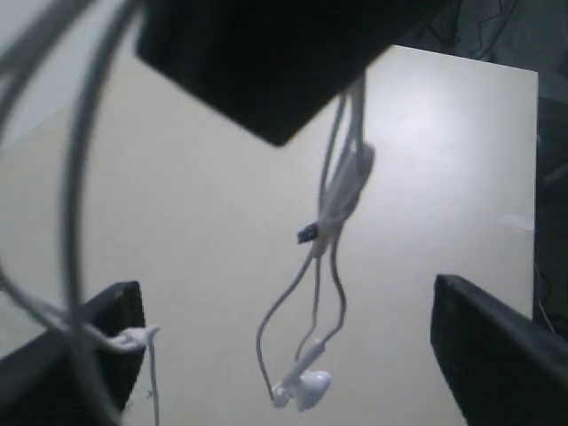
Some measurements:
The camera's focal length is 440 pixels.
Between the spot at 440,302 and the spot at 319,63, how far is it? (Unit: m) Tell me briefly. roughly 0.068 m
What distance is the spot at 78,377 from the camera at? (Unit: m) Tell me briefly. Roughly 0.086 m.
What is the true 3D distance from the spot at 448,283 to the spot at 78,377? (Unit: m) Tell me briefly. roughly 0.085 m
